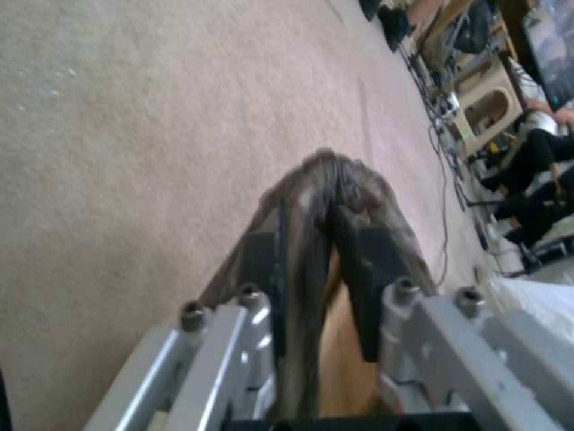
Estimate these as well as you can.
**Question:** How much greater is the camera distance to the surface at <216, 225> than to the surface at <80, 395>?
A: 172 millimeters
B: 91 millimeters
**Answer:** A

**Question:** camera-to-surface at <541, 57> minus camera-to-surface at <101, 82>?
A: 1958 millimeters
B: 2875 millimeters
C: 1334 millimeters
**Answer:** C

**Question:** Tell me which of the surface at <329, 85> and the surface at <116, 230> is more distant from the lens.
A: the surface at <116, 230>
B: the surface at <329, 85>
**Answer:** B

